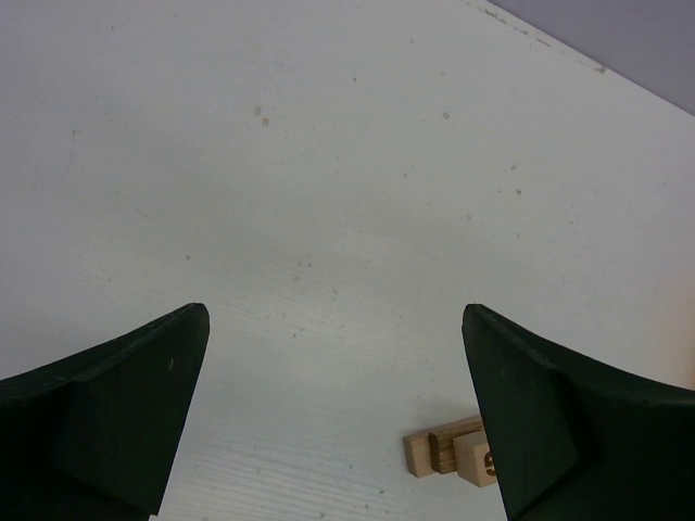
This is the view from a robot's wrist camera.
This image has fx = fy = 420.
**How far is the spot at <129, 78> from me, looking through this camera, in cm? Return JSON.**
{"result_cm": 33.3}

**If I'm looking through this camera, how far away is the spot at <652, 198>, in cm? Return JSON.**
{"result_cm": 50.7}

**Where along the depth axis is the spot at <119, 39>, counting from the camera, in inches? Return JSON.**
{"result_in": 13.2}

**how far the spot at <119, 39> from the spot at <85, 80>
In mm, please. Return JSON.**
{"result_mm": 46}

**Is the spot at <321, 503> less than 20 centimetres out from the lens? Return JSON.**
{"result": false}

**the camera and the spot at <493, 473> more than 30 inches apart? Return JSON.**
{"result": false}

